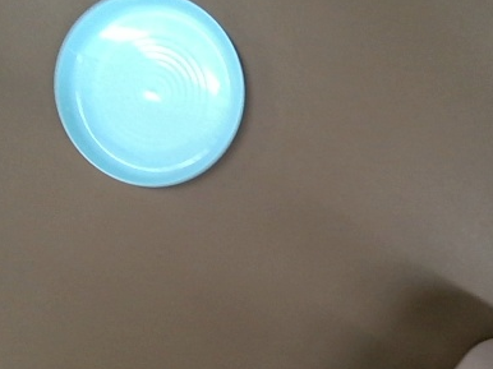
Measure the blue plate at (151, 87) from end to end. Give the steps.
True size ≈ 19.0 cm
Edges: (72, 27), (227, 151)
Size in pixels = √((227 - 72)² + (151 - 27)²) = 198 px
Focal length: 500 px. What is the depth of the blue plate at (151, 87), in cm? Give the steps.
Distance = focal length × true size / size in pixels = 500 × 19.0 / 198 = 48.0 cm
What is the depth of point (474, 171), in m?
0.509
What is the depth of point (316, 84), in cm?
49.7
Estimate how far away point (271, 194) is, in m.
0.517
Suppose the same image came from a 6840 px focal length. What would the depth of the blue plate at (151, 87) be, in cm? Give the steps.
Distance = focal length × true size / size in pixels = 6840 × 19.0 / 198 = 656.4 cm
